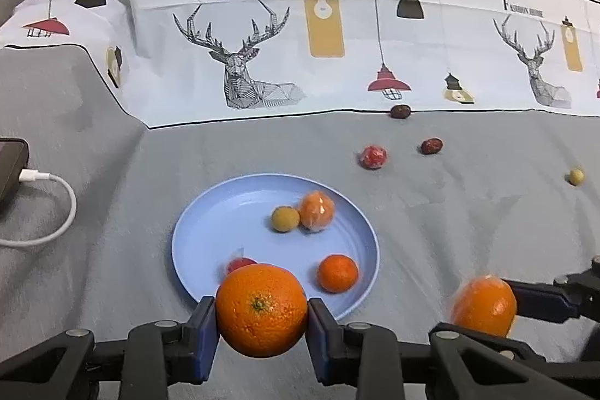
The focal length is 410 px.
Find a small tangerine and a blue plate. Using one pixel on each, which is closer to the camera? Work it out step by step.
Small tangerine: at (337, 273), depth ≈ 35.8 cm
Blue plate: at (215, 221), depth ≈ 41.9 cm
Comparison: 35.8 < 41.9
Closer: small tangerine
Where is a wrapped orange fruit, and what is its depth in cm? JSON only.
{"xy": [316, 210], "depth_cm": 40.8}
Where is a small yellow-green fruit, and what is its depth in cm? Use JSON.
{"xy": [576, 175], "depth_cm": 49.1}
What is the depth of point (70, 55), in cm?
40.7
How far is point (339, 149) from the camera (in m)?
0.535
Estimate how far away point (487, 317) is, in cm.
16.4
